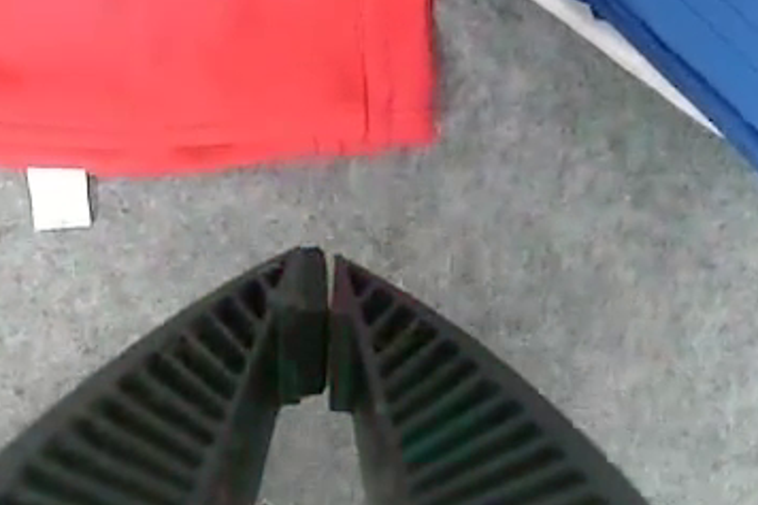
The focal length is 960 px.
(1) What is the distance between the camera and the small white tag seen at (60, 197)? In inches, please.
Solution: 9.6 in from the camera.
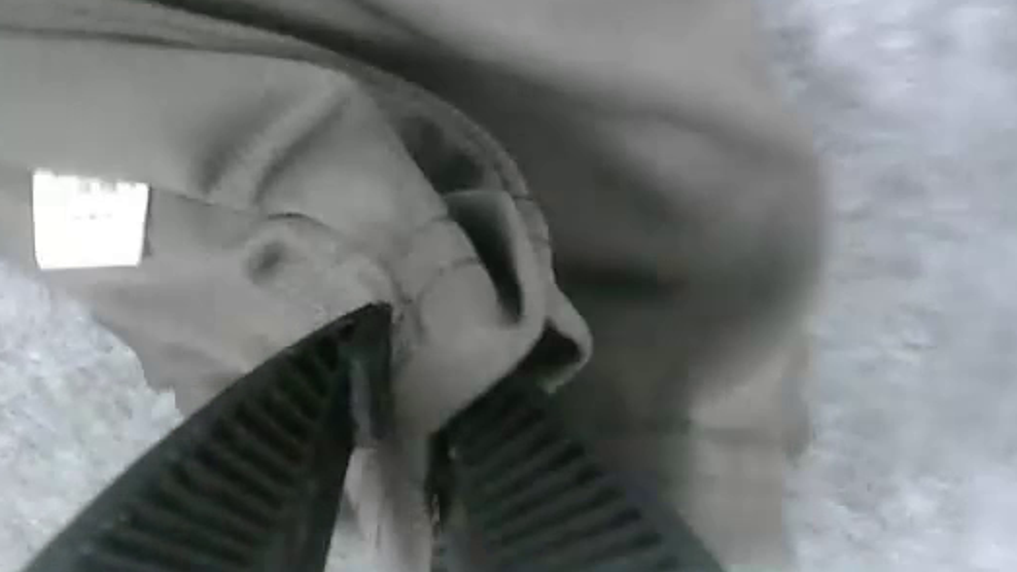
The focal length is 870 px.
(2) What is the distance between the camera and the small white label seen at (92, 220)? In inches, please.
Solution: 6.1 in from the camera.
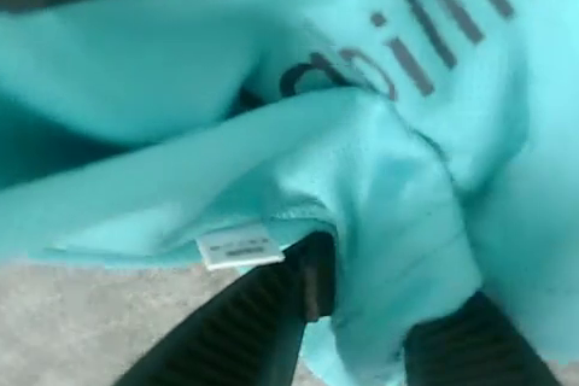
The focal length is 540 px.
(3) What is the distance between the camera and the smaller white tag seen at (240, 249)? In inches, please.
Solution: 4.3 in from the camera.
